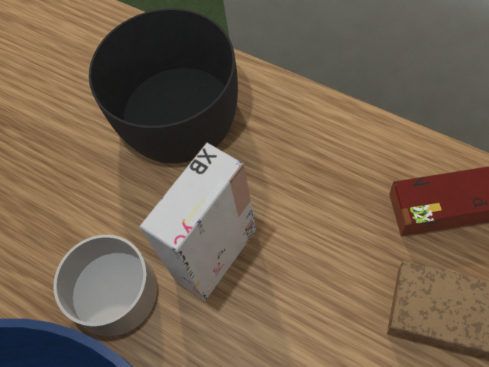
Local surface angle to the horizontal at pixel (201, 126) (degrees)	89
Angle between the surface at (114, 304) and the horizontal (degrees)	0
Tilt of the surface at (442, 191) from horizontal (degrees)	0
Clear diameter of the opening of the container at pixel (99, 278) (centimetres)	6
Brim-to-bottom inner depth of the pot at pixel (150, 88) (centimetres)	6
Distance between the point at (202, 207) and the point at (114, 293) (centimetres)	12
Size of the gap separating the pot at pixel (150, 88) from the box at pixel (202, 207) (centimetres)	4
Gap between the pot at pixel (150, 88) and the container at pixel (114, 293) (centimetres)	7
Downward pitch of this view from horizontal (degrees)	63
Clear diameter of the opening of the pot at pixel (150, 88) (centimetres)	10
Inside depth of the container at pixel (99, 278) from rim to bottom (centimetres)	3
